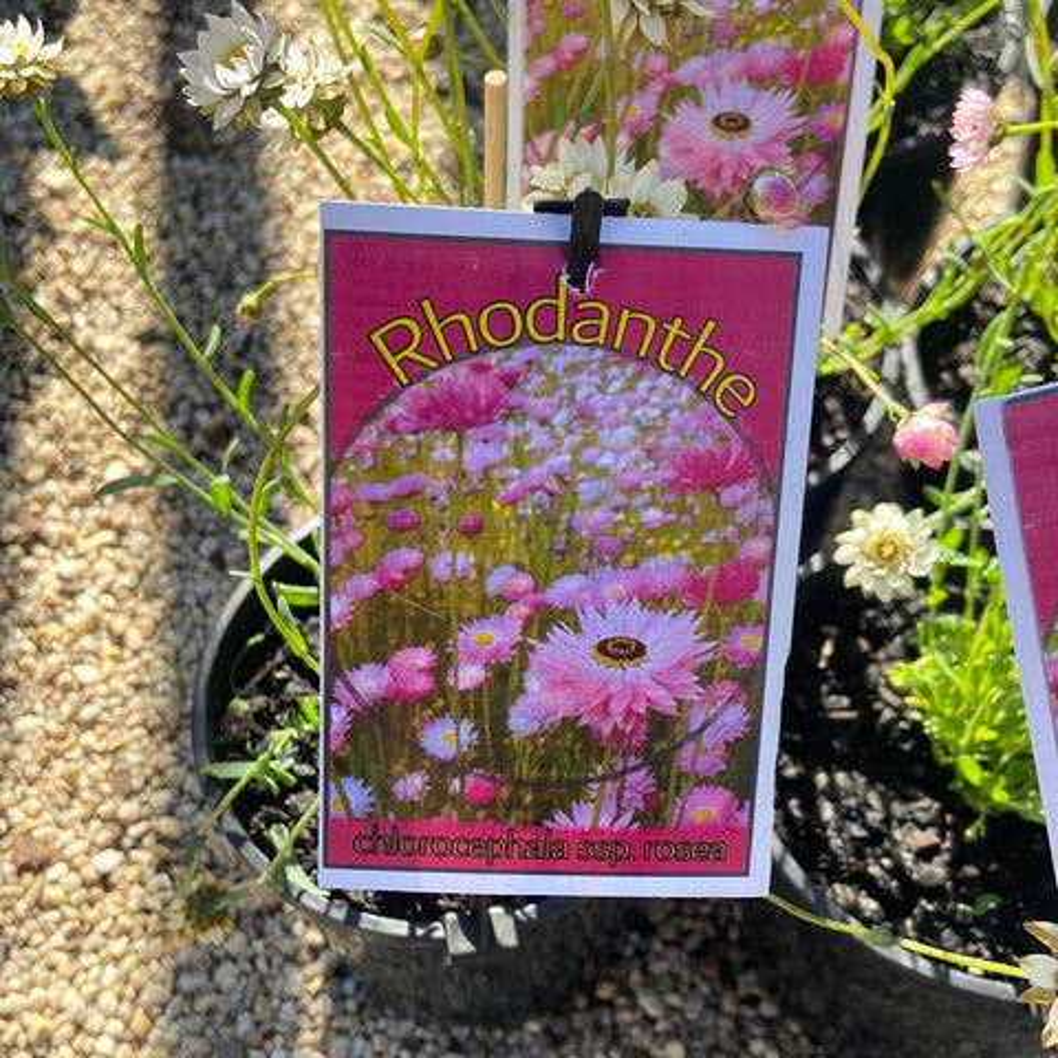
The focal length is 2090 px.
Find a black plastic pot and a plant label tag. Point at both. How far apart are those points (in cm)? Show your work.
Black plastic pot: pixel (395, 946), depth ≈ 45.8 cm
Plant label tag: pixel (558, 547), depth ≈ 36.1 cm
Difference across the image ≈ 9.5 cm
Depth difference = 45.8 − 36.1 = 9.7 cm
Distance = √(difference across the image² + depth difference²) = √(9.5² + 9.7²) = 13.6 cm
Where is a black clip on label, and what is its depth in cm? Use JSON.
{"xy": [583, 230], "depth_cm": 33.4}
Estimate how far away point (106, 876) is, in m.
0.540
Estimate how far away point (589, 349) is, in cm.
34.9
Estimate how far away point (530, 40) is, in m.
0.429
